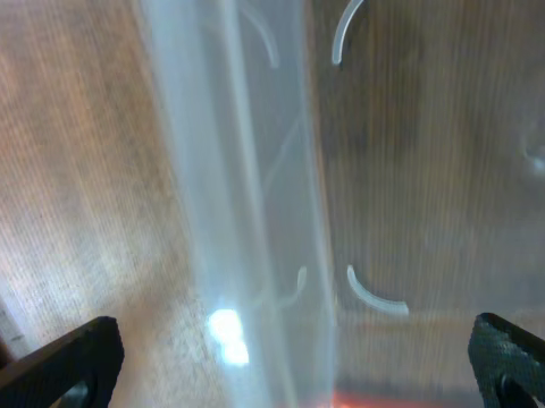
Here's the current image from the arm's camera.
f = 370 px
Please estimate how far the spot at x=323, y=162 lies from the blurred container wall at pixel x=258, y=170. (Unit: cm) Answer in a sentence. That's roughly 2.7 centimetres.
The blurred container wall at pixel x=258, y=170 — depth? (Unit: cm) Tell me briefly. About 15.3 centimetres.
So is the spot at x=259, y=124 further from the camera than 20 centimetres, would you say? no
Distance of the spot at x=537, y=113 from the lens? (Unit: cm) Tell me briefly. 12.8 centimetres, roughly.
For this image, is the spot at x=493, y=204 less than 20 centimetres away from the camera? yes
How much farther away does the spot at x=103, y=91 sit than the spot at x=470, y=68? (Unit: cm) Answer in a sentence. I'd say 2.1 centimetres.
